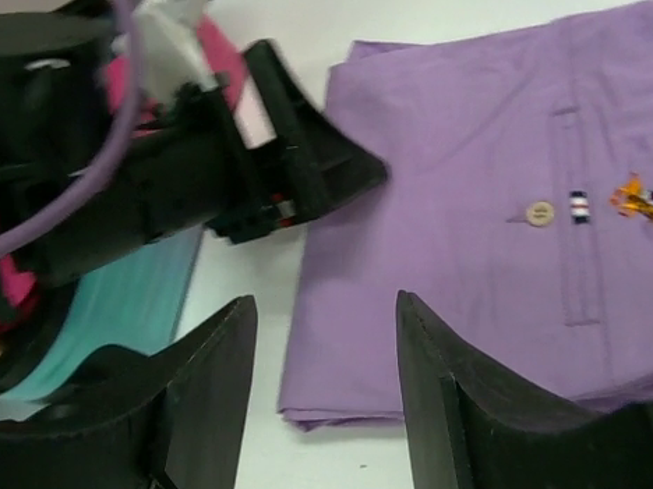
Question: Depth to the spot at (625,268), please. (in centimeters) No need to be exact. Answer in a sentence.
Answer: I'd estimate 27 centimeters.

Question: Find the real distance, not the image one, between the spot at (48,223) and the spot at (304,169). (in centimeters) No need to be exact. Answer in a sentence.
Answer: It's about 12 centimeters.

Question: Tell me how far into the scene the spot at (544,174) sits, measured from the camera. (in centimeters) No need to be exact. Tell me briefly.
Answer: 31 centimeters.

Question: Of the spot at (48,223) and the spot at (304,169), is the latter farther from the camera?
Answer: yes

Question: depth from camera for the spot at (162,468)
(in centimeters) No need to be exact. Tell me briefly.
Answer: Roughly 8 centimeters.

Question: The spot at (126,414) is how far from the camera, in centimeters? No need to be exact. Tell me briefly.
Answer: About 7 centimeters from the camera.

Question: Tell me how far into the scene the spot at (123,452) sits, measured from the camera. (in centimeters) No need to be exact. Tell me briefly.
Answer: Estimated at 7 centimeters.

